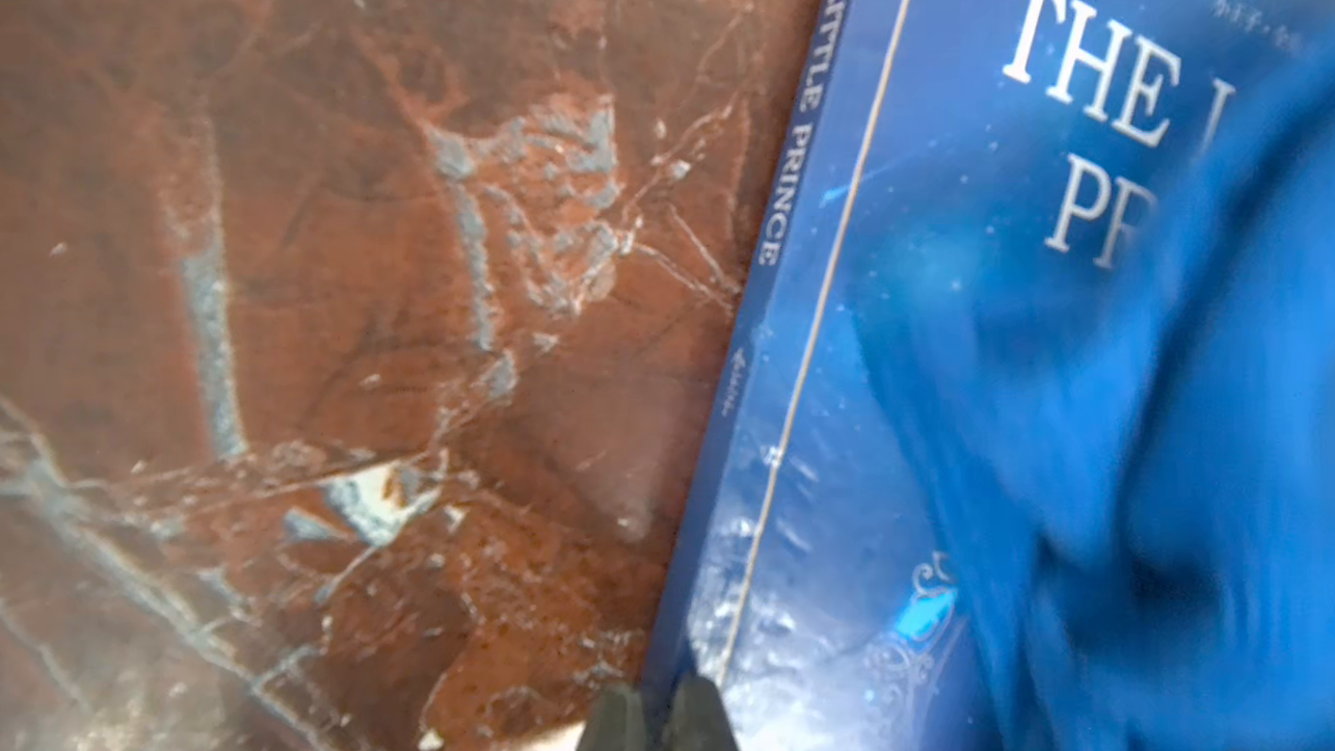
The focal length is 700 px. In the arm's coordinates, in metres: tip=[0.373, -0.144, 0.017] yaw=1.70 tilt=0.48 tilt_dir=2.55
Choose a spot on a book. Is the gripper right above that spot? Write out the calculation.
Book: at (938, 186)
Spot straight below the gripper: (639, 677)
Offset right in the picture ≈ 0.046 m
Offset up in the picture ≈ 0.067 m
Picture right, in the arm's axes = (cos(yaw), sin(yaw)) = (cos(1.70), sin(1.70)) = (-0.129, 0.992)
Picture up, in the arm's axes = (-sin(yaw), cos(yaw)) = (-0.992, -0.129)
Move = offset right × picture right + offset up × picture up = 0.046 × (-0.129, 0.992) + 0.067 × (-0.992, -0.129) = (-0.072, 0.037) m
New position = tip + move = (0.373, -0.144) + (-0.072, 0.037) = (0.301, -0.107) m
Distance to move = √((-0.072)² + 0.037²) = 0.081 m
Lined up (within 0.02 m)? 0.081 ≥ 0.02, so no
